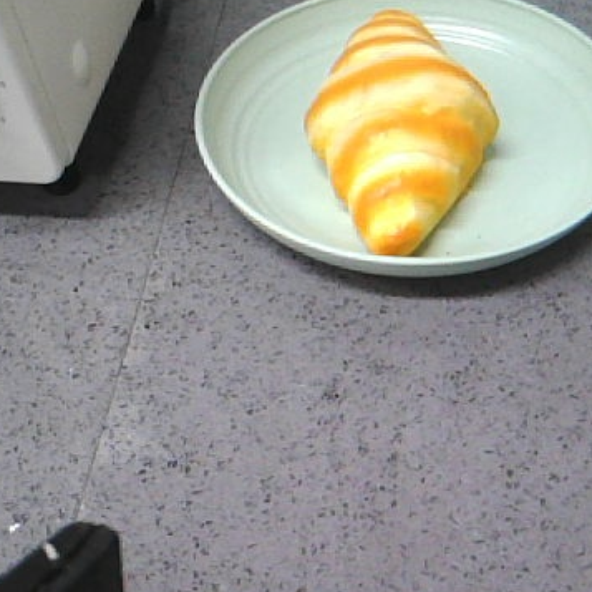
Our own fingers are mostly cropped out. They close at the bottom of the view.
The plate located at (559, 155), relative to the gripper: left side or right side?

Right

How far ahead of your fingertips is the plate, counting only the way the gripper faces, in centimetres?

28.9 cm

